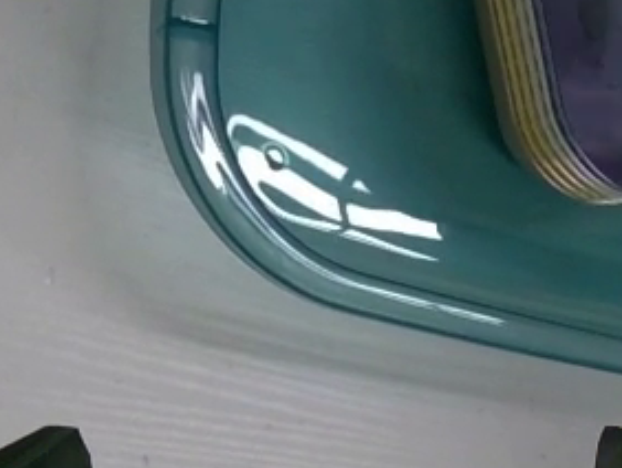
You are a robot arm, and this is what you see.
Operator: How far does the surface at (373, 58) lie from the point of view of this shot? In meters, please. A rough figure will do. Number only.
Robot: 0.39
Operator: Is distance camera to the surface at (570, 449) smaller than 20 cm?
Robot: No
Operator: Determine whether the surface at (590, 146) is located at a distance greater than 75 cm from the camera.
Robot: No
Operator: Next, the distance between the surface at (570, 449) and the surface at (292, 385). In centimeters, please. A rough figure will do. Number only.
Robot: 15
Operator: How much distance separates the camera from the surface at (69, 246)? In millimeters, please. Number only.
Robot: 335
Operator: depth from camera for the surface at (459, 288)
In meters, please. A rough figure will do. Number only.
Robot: 0.40
